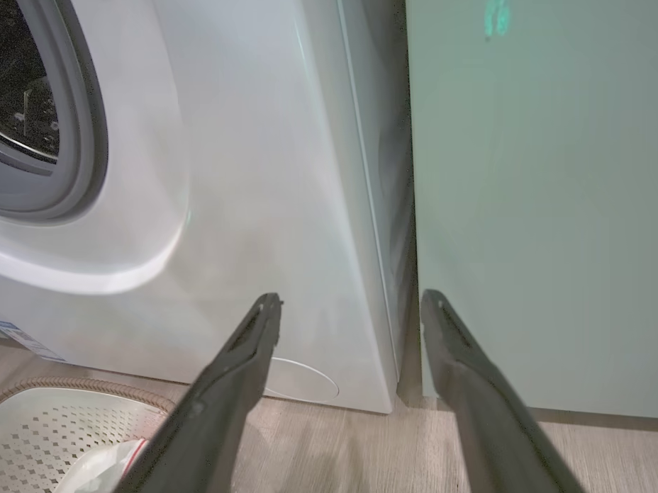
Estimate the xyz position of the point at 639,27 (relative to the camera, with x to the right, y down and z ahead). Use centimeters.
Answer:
(11.3, -8.0, 11.5)

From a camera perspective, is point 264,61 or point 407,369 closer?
point 264,61

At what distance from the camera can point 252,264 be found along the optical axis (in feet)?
0.85

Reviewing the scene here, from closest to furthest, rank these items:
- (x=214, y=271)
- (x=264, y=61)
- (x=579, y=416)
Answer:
(x=264, y=61) < (x=214, y=271) < (x=579, y=416)

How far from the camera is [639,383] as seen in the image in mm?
261

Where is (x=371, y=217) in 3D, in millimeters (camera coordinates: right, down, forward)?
(27, -18, 220)

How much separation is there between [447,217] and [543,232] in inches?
2.08

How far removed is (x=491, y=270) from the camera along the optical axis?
8.40 inches

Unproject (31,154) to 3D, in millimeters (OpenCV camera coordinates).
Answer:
(-294, -91, 346)

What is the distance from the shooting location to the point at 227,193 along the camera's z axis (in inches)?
8.43

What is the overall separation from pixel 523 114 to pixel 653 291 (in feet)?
0.48

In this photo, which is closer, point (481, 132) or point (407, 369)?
point (481, 132)

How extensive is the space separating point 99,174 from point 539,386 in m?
0.40

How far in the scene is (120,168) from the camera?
252mm

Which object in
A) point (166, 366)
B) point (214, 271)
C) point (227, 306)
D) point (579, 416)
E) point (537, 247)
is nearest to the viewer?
point (537, 247)

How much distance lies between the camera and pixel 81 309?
0.40 meters

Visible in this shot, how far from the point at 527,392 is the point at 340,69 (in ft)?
1.04

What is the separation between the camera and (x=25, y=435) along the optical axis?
0.42 m

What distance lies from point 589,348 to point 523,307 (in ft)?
0.23

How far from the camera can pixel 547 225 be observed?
0.18 metres

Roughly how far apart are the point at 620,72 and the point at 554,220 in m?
0.08

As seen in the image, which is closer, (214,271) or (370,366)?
(214,271)

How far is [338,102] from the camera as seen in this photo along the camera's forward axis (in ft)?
0.55
